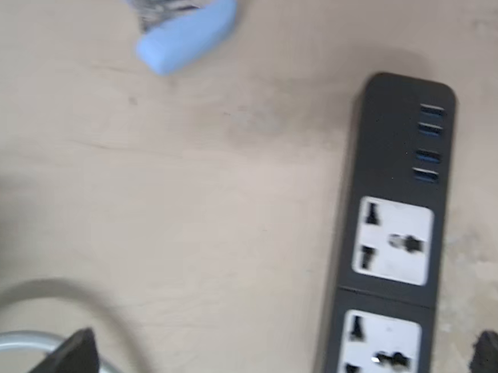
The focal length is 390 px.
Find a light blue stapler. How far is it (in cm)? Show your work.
Pixel: (183, 21)
Edge pixels: (141, 29), (237, 10)
Apparent size = sqrt((237 - 141)^2 + (29 - 10)^2) = 98 px
Physical size: about 5.4 cm
Distance from the camera = focal length * physical size / apparent size = 390 * 5.4 / 98 = 21.5 cm
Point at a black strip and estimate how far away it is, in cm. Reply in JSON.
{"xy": [391, 254], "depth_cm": 18.8}
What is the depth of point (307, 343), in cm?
20.7
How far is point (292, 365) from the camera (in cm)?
20.5
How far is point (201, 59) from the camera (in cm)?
23.4
